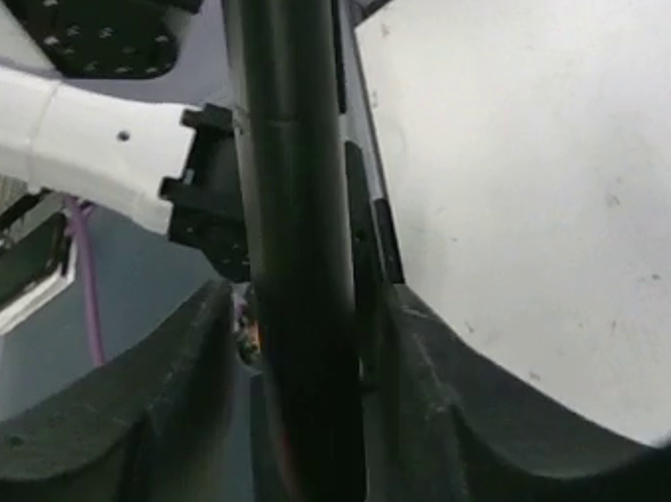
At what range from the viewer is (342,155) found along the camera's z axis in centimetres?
10.6

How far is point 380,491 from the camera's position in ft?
1.47

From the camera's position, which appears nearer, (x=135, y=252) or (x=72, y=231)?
(x=135, y=252)

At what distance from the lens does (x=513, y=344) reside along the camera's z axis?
43.3 centimetres

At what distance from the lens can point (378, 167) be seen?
22.39 inches

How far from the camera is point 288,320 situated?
109mm

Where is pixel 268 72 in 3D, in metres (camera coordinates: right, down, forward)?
(-0.009, -0.023, 0.099)

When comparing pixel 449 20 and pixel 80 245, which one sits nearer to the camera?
pixel 449 20

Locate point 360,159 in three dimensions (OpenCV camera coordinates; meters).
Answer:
(0.018, -0.068, 0.573)

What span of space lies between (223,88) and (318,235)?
69.1 centimetres

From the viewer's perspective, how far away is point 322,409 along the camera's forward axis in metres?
0.11

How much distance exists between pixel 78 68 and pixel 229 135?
0.14 metres

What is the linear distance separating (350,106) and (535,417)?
1.784 feet

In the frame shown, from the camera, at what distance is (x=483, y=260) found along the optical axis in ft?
1.54

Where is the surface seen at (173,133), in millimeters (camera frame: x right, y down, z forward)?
(-92, -67, 439)

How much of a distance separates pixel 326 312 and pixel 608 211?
1.157ft

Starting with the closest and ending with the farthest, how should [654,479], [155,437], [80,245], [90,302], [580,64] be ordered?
[654,479] < [155,437] < [580,64] < [90,302] < [80,245]

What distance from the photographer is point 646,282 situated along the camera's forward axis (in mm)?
397

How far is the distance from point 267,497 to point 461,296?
176 mm

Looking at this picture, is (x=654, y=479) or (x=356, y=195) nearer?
(x=654, y=479)

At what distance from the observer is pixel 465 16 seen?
57.3 centimetres

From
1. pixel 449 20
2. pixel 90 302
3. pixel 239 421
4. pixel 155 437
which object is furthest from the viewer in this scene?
pixel 90 302

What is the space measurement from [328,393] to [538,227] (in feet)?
1.19
